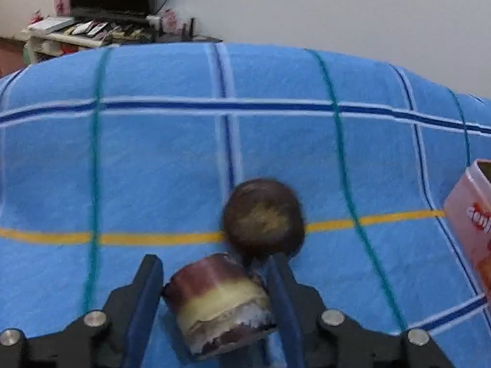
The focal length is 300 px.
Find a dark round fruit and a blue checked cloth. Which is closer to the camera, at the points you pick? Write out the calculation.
Dark round fruit: at (263, 220), depth ≈ 13.9 cm
Blue checked cloth: at (150, 172), depth ≈ 16.6 cm
Compare the depths: 13.9 < 16.6
Closer: dark round fruit
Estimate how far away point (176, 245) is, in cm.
15.4
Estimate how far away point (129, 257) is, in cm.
14.6
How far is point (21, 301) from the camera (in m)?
0.117
